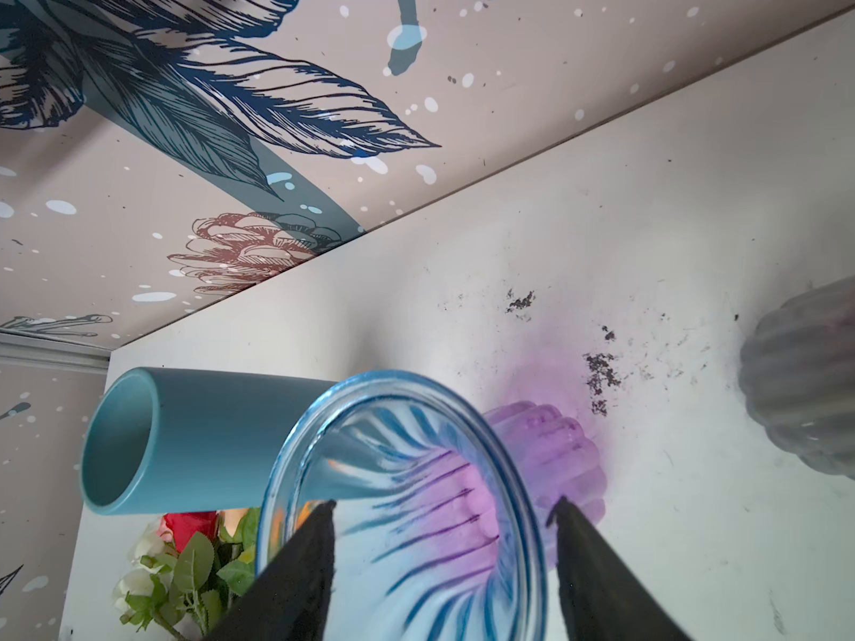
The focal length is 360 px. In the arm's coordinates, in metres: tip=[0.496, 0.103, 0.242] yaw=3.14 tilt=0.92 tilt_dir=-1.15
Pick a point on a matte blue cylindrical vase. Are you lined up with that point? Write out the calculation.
Matte blue cylindrical vase: at (189, 432)
Spot straight below the gripper: (579, 473)
Gap right in the image ≈ -0.164 m
Gap up in the image ≈ 0.026 m
Image right, in the arm's axes = (cos(yaw), sin(yaw)) = (cos(3.14), sin(3.14)) = (-1.000, 0.002)
Image up, in the arm's axes = (-sin(yaw), cos(yaw)) = (-0.002, -1.000)
Move = gap right × image right + gap up × image up = -0.164 × (-1.000, 0.002) + 0.026 × (-0.002, -1.000) = (0.164, -0.026) m
Goal = tip + move = (0.496, 0.103) + (0.164, -0.026) = (0.660, 0.077) m
Distance to move = √(0.164² + (-0.026)²) = 0.166 m
Lined up (within 0.02 m)? 0.166 ≥ 0.02, so no
